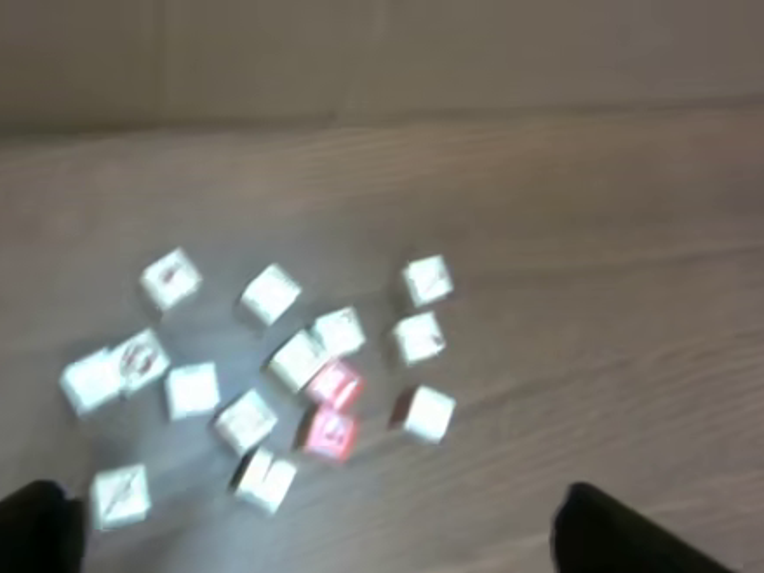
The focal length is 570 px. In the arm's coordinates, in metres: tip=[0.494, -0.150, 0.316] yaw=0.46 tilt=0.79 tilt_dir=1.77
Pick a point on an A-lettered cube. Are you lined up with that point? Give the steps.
A-lettered cube: pixel (120, 497)
Going straight down, the gripper lands at: (180, 493)
Offset right in the image ≈ -0.039 m
Offset up in the image ≈ -0.002 m
Image right, in the arm's axes = (cos(yaw), sin(yaw)) = (cos(0.46), sin(0.46)) = (0.896, 0.444)
Image up, in the arm's axes = (-sin(yaw), cos(yaw)) = (-0.444, 0.896)
Move = offset right × image right + offset up × image up = -0.039 × (0.896, 0.444) + (-0.002) × (-0.444, 0.896) = (-0.034, -0.019) m
Goal = tip + move = (0.494, -0.150) + (-0.034, -0.019) = (0.460, -0.169) m
Length of the move = √((-0.034)² + (-0.019)²) = 0.039 m
Lined up (within 0.02 m)? 0.039 ≥ 0.02, so no
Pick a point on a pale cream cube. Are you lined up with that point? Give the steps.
Pale cream cube: pixel (272, 293)
Going straight down, the gripper lands at: (180, 493)
Offset right in the image ≈ 0.054 m
Offset up in the image ≈ 0.141 m
Image right, in the arm's axes = (cos(yaw), sin(yaw)) = (cos(0.46), sin(0.46)) = (0.896, 0.444)
Image up, in the arm's axes = (-sin(yaw), cos(yaw)) = (-0.444, 0.896)
Move = offset right × image right + offset up × image up = 0.054 × (0.896, 0.444) + 0.141 × (-0.444, 0.896) = (-0.014, 0.150) m
Goal = tip + move = (0.494, -0.150) + (-0.014, 0.150) = (0.480, 0.000) m
Length of the move = √((-0.014)² + 0.150²) = 0.151 m
Lined up (within 0.02 m)? 0.151 ≥ 0.02, so no
